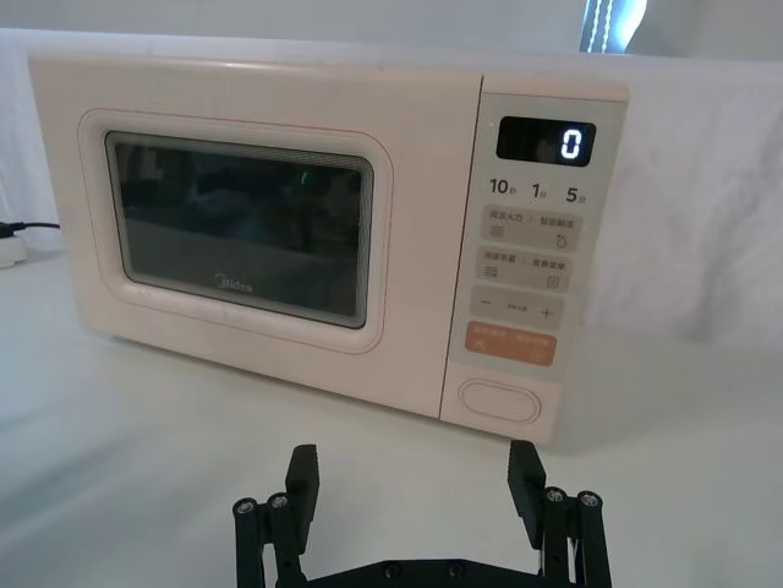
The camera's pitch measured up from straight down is 67 deg.
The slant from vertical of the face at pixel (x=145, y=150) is 3 deg.
